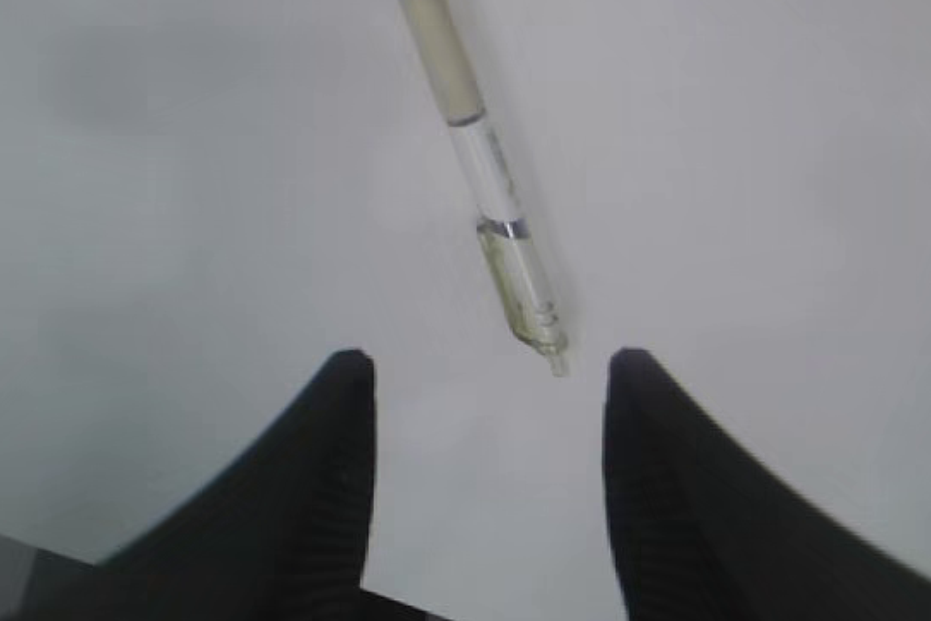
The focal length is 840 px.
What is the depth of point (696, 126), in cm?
25.9
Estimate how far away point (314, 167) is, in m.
0.234
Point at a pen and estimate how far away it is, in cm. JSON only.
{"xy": [472, 141], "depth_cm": 23.3}
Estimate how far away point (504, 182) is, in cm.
24.1
